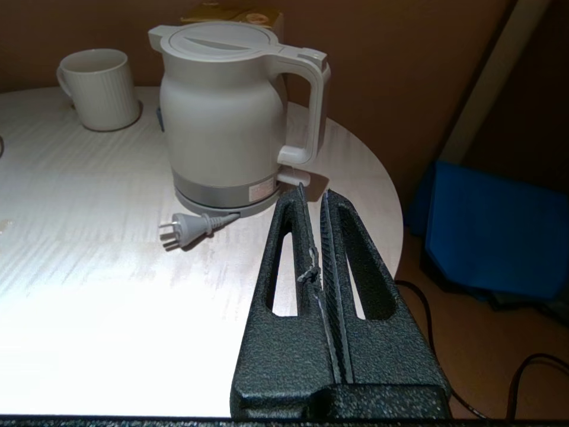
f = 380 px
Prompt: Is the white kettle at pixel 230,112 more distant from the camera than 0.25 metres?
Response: Yes.

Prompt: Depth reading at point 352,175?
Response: Looks like 0.499 metres.

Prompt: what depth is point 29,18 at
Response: About 0.628 metres.

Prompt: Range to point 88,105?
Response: Depth: 0.564 metres.

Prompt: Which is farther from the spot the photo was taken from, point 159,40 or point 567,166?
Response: The more distant is point 567,166.

